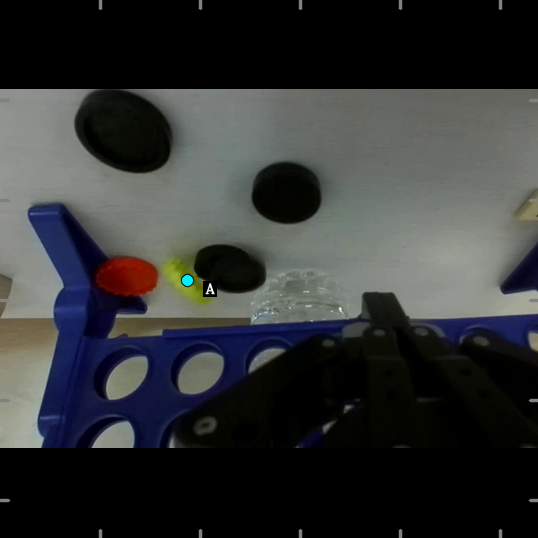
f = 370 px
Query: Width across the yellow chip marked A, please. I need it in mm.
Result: 15 mm
